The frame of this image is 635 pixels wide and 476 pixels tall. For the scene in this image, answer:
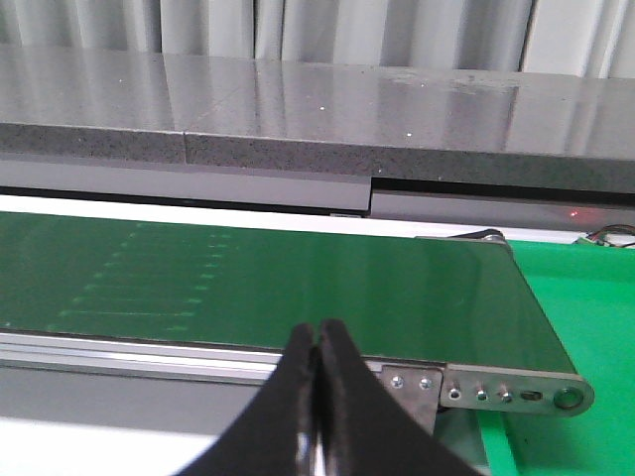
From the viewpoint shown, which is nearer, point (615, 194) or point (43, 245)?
point (43, 245)

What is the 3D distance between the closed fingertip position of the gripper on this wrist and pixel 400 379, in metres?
0.174

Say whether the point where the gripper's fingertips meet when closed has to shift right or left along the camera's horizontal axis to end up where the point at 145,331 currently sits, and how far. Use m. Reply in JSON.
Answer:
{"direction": "left", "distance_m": 0.102}

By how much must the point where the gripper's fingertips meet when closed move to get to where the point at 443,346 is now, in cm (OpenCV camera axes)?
(7.2, 3.8, 17.0)

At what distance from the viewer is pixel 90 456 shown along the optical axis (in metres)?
0.294

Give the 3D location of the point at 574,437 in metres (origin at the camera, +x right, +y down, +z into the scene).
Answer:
(0.166, 0.135, 0.314)

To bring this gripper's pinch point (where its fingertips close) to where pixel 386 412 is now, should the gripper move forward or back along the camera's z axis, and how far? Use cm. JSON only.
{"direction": "back", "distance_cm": 4.1}

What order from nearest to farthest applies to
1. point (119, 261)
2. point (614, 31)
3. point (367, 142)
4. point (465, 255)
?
point (119, 261) → point (465, 255) → point (367, 142) → point (614, 31)

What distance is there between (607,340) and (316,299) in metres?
0.255

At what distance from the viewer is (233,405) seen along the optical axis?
13.13 inches

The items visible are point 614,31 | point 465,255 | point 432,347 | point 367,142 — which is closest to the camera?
point 432,347

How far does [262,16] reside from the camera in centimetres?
108.0

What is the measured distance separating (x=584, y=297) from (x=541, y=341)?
20.0 centimetres

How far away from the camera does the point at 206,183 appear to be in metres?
0.600

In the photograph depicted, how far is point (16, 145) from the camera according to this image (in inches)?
22.94

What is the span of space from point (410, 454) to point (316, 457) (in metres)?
0.024

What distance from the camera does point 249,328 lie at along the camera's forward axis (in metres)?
0.295

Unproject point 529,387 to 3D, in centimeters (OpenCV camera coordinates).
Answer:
(11.7, 8.8, 26.8)

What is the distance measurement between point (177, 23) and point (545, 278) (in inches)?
38.33

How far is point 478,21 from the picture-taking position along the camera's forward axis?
107.5 centimetres

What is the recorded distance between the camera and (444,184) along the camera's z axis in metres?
0.587

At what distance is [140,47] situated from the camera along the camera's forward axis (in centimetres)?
113.2

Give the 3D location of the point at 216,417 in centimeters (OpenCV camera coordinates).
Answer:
(-6.4, 12.6, 32.4)

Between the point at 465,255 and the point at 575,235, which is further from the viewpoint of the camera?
the point at 575,235

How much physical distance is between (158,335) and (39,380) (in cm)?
12.5

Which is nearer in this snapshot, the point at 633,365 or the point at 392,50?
the point at 633,365

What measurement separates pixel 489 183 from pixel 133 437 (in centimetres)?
43.8
